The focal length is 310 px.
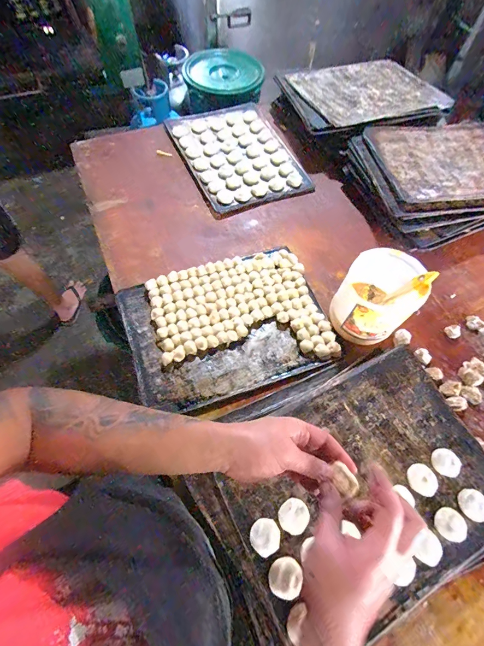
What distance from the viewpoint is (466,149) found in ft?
3.011

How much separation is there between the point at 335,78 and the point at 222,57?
1054 mm

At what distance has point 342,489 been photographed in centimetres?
35.0

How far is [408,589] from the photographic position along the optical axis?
0.456 m

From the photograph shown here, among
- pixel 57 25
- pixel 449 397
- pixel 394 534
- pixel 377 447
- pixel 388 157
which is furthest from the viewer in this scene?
pixel 57 25

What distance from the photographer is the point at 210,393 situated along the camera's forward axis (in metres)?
0.631

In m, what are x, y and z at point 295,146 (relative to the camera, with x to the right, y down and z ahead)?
(0.169, -0.554, 0.976)

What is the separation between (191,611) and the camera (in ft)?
1.073

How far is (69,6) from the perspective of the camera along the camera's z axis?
137.4 centimetres

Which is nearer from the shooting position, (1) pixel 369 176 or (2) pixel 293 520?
(2) pixel 293 520

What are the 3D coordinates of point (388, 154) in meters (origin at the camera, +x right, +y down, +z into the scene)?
(0.414, -0.474, 0.878)

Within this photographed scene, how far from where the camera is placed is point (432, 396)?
59.7 cm

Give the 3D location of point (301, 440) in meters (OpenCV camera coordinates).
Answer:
(0.070, 0.139, 0.367)

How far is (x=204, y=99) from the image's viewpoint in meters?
1.676

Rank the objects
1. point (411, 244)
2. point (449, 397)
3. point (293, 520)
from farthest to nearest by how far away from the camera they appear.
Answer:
point (411, 244) > point (449, 397) > point (293, 520)

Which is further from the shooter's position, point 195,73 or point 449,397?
point 195,73

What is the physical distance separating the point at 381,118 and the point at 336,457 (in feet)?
3.226

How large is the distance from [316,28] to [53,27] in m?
1.490

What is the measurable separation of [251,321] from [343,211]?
451 mm

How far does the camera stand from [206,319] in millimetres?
697

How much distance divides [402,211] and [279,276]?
1.159ft

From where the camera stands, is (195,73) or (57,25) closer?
(57,25)

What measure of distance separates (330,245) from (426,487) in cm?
59.5
